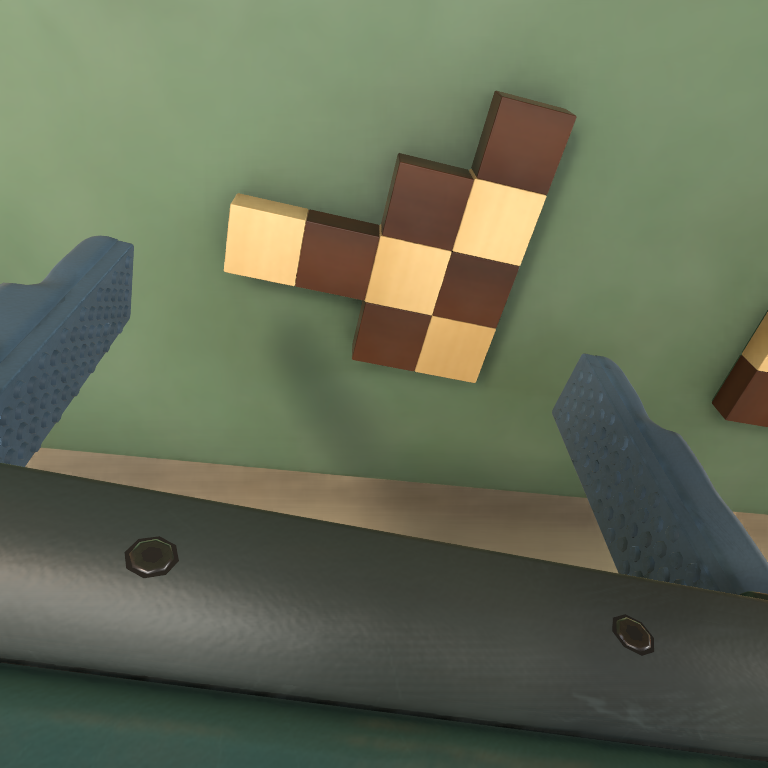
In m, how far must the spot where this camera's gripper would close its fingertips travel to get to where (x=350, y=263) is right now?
0.06

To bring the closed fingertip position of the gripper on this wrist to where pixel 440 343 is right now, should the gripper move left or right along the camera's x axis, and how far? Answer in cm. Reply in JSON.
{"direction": "right", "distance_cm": 2.6}

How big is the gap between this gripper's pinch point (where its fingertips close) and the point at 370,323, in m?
0.06

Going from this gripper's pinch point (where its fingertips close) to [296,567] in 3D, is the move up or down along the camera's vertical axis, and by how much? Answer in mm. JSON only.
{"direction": "down", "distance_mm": 31}

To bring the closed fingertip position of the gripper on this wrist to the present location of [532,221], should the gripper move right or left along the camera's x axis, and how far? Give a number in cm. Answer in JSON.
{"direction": "right", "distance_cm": 5.3}

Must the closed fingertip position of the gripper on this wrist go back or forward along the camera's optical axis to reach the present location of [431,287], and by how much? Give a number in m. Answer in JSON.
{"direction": "forward", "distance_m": 0.053}

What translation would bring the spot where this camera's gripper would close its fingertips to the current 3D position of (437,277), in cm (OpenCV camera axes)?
(2.3, -2.3, 5.1)

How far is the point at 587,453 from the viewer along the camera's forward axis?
14.3cm

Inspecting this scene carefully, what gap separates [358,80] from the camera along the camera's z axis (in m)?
0.18

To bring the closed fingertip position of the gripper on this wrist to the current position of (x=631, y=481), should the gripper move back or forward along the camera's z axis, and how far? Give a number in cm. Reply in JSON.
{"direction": "back", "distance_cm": 2.9}

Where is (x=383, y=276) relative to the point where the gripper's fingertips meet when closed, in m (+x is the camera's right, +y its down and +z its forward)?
(0.005, -0.024, 0.050)

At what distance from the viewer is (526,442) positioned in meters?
0.26

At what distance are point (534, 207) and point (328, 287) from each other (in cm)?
7.1

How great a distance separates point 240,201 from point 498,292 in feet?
0.29

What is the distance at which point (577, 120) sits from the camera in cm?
18.9

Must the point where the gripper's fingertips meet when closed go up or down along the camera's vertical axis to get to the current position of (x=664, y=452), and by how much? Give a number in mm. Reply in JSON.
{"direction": "down", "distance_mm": 26}

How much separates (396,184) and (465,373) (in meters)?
0.07

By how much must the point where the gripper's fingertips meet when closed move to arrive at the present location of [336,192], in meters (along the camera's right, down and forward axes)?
(-0.010, -0.051, 0.047)

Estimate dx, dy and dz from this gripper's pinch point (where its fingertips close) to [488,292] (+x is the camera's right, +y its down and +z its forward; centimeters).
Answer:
(4.1, -1.9, 5.4)

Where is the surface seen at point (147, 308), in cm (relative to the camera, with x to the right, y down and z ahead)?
(-8.6, -2.7, 22.1)
